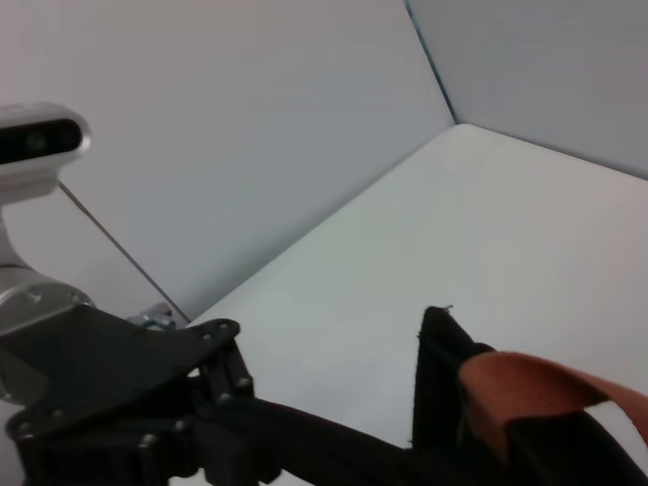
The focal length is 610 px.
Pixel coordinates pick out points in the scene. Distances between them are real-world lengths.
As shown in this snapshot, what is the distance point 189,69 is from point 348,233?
0.24m

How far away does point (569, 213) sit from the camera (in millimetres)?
541

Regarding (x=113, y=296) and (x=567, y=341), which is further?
(x=113, y=296)

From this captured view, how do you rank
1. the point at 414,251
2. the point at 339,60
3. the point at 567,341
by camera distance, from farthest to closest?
1. the point at 339,60
2. the point at 414,251
3. the point at 567,341

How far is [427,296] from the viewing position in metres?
0.55

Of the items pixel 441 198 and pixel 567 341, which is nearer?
pixel 567 341

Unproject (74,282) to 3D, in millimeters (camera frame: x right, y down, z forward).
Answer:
(-278, 42, 670)

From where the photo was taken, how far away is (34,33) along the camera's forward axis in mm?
565

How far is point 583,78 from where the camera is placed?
1.713ft

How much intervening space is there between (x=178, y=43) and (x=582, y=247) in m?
0.43

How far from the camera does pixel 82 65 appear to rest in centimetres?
59.1

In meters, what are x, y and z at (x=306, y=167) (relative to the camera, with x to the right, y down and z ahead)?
(-0.030, -0.092, 0.728)

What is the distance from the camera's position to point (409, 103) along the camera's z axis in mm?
748

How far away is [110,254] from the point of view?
0.68 metres

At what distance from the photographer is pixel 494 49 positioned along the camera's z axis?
1.993ft

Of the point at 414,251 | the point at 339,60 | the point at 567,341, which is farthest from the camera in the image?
the point at 339,60

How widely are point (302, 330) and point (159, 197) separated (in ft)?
0.73

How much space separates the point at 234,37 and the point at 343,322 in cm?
31.4

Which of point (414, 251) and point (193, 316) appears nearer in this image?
point (414, 251)

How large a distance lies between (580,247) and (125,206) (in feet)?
1.49

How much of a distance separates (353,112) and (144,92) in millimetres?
238

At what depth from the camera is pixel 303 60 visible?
676mm

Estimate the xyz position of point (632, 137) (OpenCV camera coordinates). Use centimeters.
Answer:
(25.2, -9.0, 51.8)
